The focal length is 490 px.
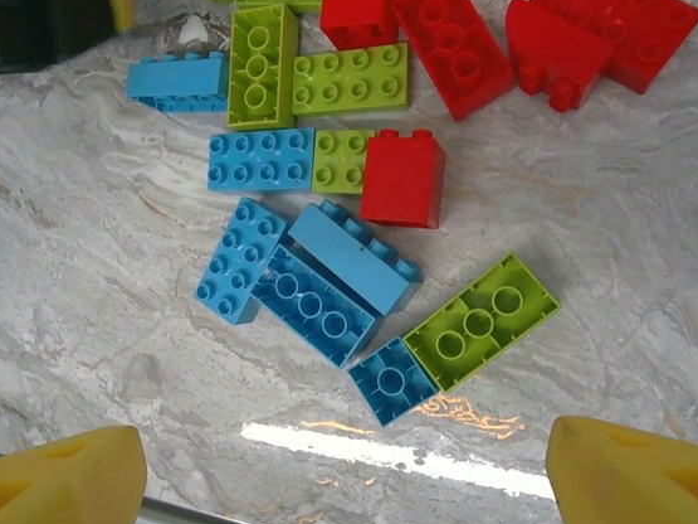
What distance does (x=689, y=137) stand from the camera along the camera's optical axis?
213 mm

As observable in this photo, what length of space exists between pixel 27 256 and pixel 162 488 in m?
0.190

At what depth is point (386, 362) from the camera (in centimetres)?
23.4

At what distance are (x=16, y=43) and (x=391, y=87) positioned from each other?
167 mm

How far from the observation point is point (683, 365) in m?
0.211

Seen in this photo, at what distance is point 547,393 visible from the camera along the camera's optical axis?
22.9 centimetres

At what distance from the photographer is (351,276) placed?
0.753 feet

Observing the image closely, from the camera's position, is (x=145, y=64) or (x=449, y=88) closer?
(x=449, y=88)

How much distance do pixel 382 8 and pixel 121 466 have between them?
220mm

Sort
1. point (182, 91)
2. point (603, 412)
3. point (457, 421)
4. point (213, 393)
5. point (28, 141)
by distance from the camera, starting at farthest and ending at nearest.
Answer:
point (28, 141) > point (213, 393) > point (182, 91) > point (457, 421) > point (603, 412)

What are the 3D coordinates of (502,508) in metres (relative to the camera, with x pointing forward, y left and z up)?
(0.234, -0.073, -0.117)

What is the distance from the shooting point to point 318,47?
0.273 metres

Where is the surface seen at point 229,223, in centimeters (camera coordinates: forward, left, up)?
(26.7, 6.5, 2.1)

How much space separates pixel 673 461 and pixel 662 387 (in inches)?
6.64

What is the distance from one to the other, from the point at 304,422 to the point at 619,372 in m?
0.158

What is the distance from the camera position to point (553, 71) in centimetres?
20.6

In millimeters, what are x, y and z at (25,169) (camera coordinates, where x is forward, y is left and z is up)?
(348, 234, 67)

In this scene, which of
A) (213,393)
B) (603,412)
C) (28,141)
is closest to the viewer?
(603,412)

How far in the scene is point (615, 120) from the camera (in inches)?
8.77

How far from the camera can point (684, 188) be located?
213 mm

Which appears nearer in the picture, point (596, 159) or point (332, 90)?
point (596, 159)

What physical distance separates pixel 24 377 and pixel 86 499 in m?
0.332

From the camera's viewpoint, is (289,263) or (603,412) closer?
(603,412)
